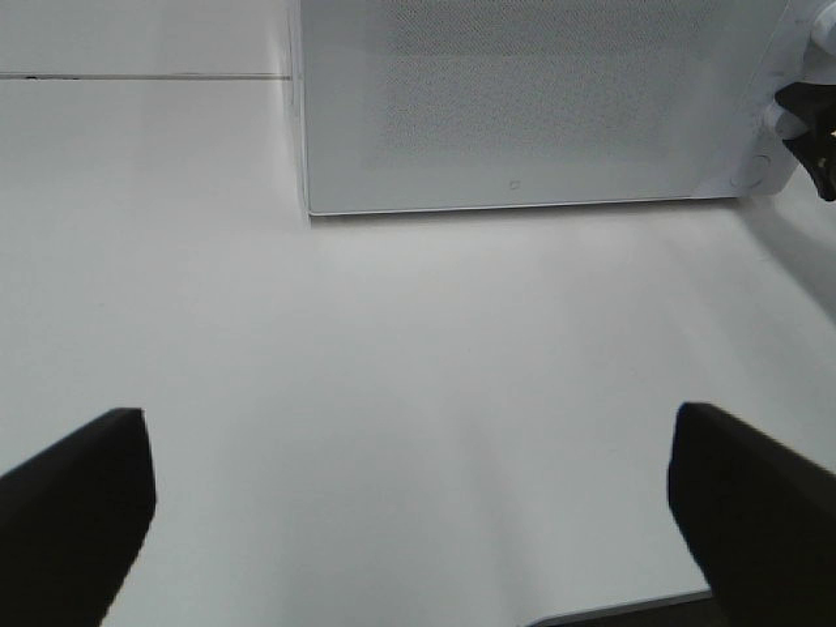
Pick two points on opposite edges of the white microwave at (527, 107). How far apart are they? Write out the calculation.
True size ≈ 36.2 cm
Endpoints: (294, 107), (768, 107)
Size in the image = 768 - 294 = 474 px
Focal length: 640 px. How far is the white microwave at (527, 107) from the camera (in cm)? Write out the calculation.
Depth = focal length · true size / size in the image = 640 · 36.2 / 474 = 48.9 cm
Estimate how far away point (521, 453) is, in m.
0.40
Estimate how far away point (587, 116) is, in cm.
47.9
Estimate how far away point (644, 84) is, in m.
0.47
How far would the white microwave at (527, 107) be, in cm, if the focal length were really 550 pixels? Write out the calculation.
Depth = focal length · true size / size in the image = 550 · 36.2 / 474 = 42.0 cm
